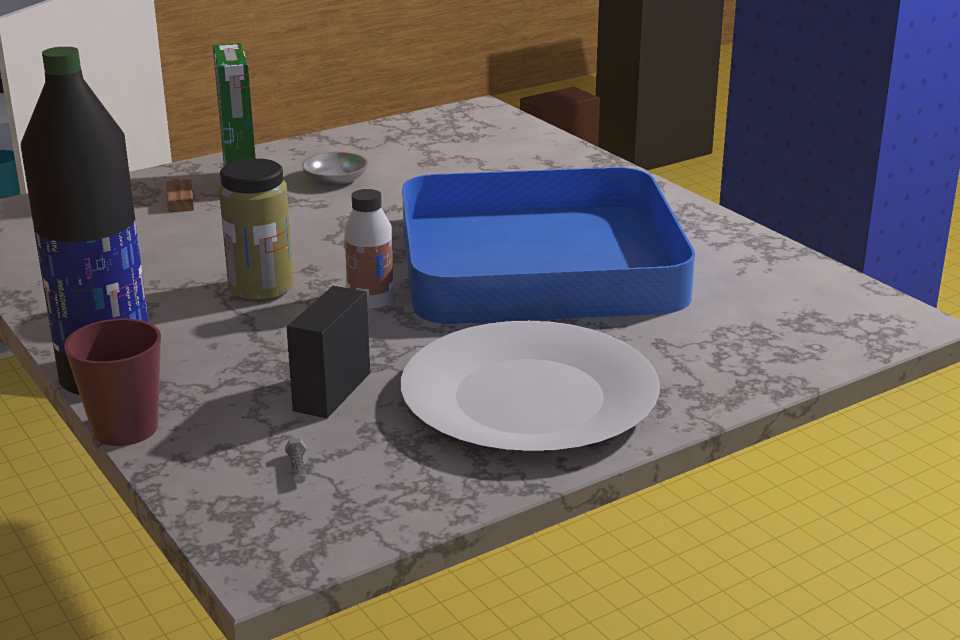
Query: So is the block @ (179,195) further from the camera than 3.5m, would you say? (Y/N)
Result: N
Query: Let me know the depth of the bottle @ (369,249). I need it in m.
Result: ~1.41m
Query: Compared with the box @ (234,102), is the cup @ (118,383) closer to the camera? (Y/N)
Result: Y
Query: Judge whether the spot at pixel (802,491) lies more than 1m away from the camera. (Y/N)
Result: Y
Query: Depth of the spot at pixel (549,3) from the viewer in m?
Result: ~4.43m
Query: What's the distance to the spot at pixel (540,233) from the camera position in m?
Result: ~1.60m
